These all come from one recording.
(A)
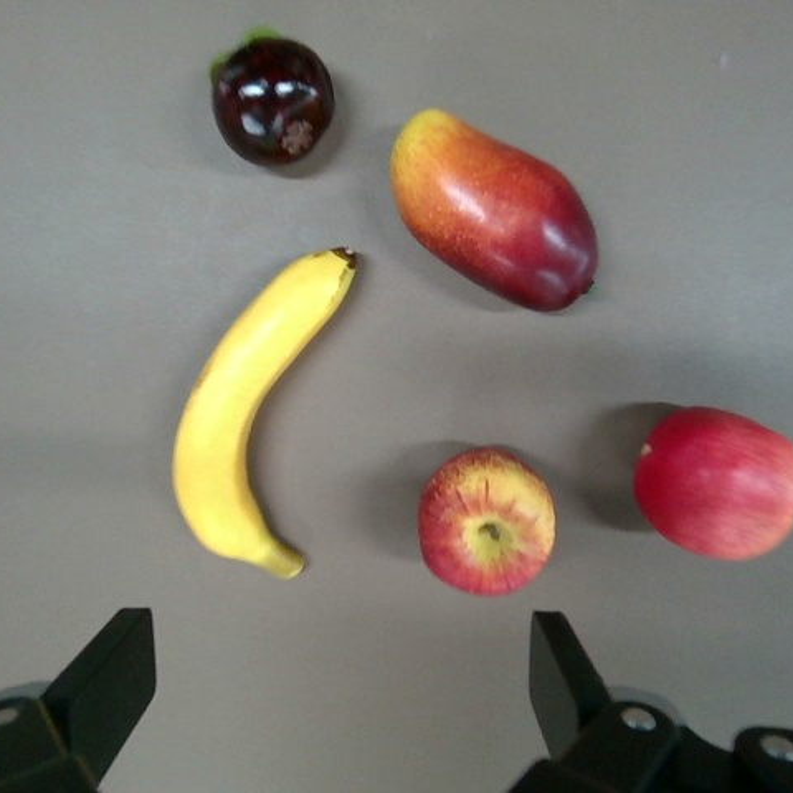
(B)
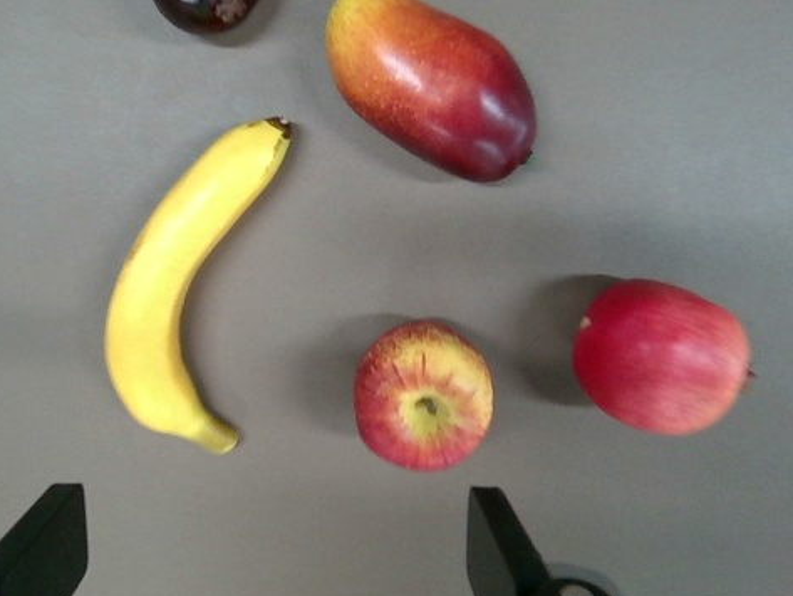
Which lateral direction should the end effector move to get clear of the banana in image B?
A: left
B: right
B: right
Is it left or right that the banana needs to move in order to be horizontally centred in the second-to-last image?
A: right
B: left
A: right
